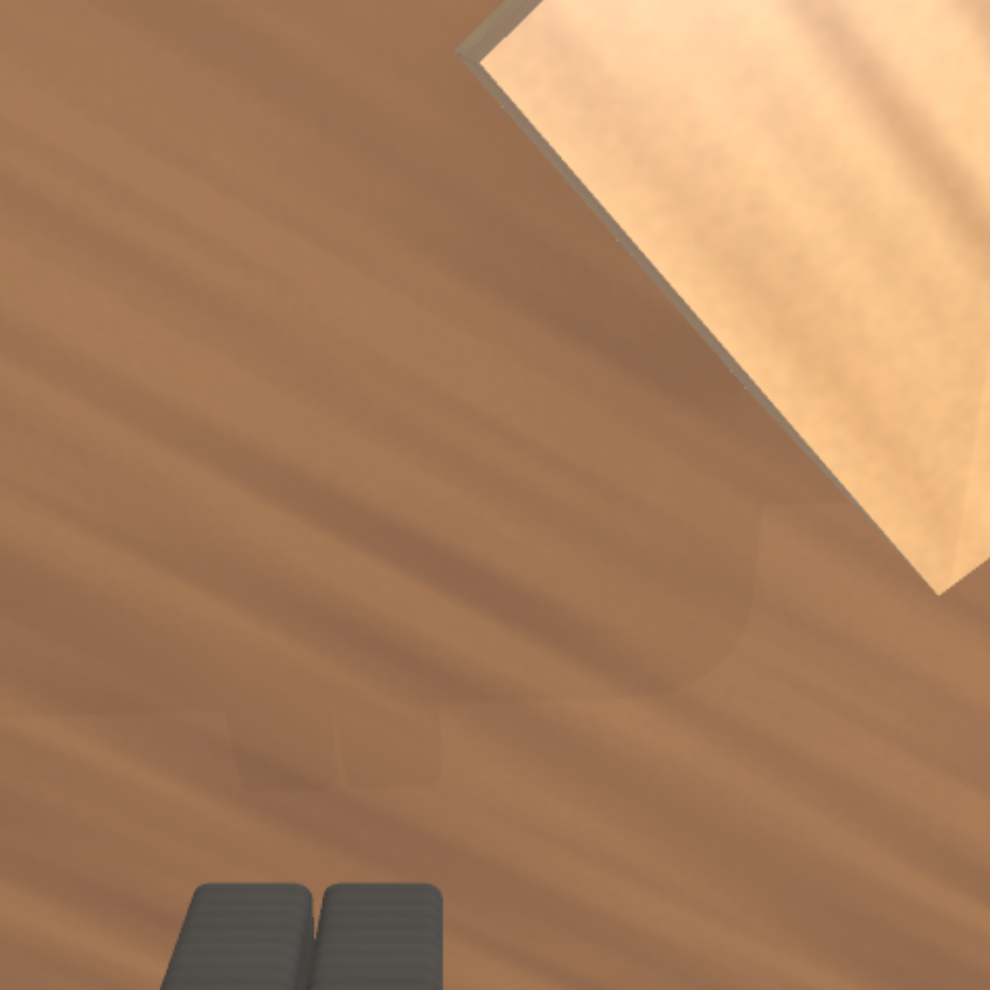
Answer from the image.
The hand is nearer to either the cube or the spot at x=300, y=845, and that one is the spot at x=300, y=845.
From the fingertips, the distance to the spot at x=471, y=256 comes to 0.051 m.
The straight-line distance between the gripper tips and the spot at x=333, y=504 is 0.033 m.
